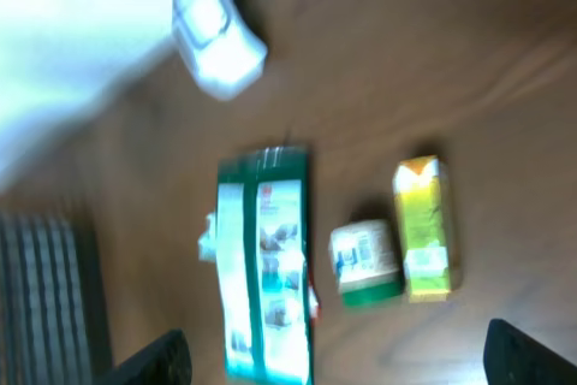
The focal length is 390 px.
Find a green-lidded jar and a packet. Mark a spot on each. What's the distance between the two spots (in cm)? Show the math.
Green-lidded jar: at (366, 268), depth: about 39.3 cm
Packet: at (262, 178), depth: about 49.4 cm
Gap in the image plane: about 15.7 cm
Depth gap = 49.4 - 39.3 = 10.1 cm
Straight-line distance = sqrt(gap in the image plane^2 + depth gap^2) = sqrt(15.7^2 + 10.1^2) = 18.7 cm
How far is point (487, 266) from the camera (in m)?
0.40
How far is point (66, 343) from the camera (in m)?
0.62
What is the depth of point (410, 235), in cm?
38.2
